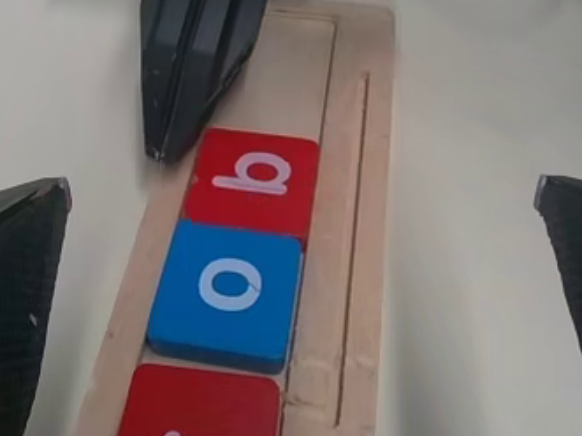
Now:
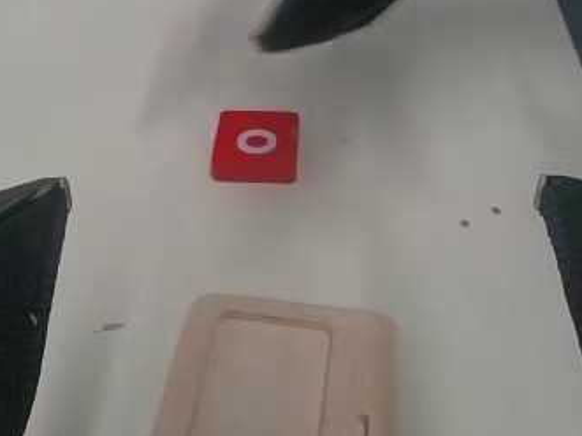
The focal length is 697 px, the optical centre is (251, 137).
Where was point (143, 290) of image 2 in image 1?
hidden
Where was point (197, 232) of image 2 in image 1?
hidden
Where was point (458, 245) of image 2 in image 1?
[504, 24]
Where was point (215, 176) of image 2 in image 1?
out of view
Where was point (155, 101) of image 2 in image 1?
out of view
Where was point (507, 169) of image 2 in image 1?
out of view
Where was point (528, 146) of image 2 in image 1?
out of view
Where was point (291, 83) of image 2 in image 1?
out of view
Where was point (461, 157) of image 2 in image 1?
out of view
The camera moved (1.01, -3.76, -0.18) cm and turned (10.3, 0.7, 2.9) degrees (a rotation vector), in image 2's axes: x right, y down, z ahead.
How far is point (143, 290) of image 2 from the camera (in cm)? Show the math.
In image 1: hidden, so can't triangulate
Depth by eye: about 23.3 cm
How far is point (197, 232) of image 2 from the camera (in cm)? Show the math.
In image 1: hidden, so can't triangulate
Depth by eye: about 25.2 cm
